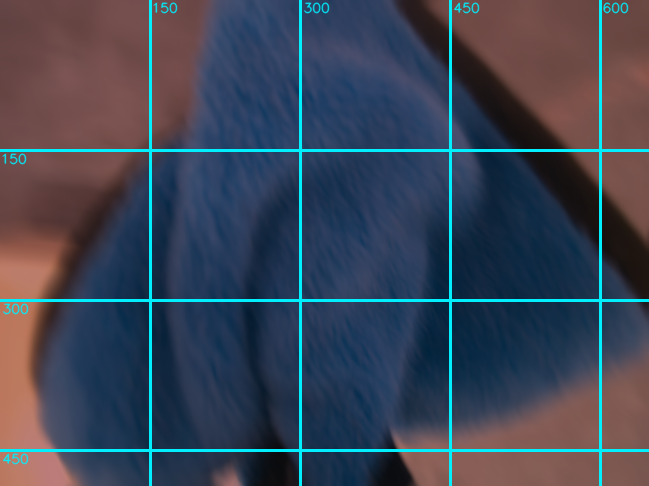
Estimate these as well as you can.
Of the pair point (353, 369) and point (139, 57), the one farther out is point (139, 57).
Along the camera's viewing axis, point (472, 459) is 15 centimetres out.
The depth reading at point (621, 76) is 12 centimetres.
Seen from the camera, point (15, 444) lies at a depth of 10 centimetres.
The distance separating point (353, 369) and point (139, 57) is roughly 11 centimetres.
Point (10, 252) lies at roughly 9 centimetres from the camera.
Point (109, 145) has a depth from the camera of 9 centimetres.
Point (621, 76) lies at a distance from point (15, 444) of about 29 centimetres.
